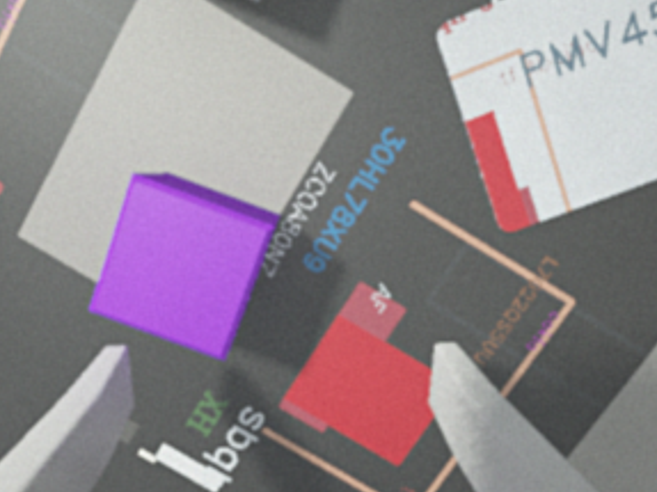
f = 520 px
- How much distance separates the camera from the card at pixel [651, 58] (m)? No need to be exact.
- It's 0.13 m away.
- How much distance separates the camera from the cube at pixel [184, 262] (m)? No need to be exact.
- It's 0.10 m away.
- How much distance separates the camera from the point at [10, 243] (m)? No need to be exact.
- It's 0.13 m away.
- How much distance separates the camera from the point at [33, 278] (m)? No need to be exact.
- It's 0.13 m away.
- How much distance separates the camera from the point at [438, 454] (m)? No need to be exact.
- It's 0.15 m away.
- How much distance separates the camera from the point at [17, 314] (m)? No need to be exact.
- It's 0.14 m away.
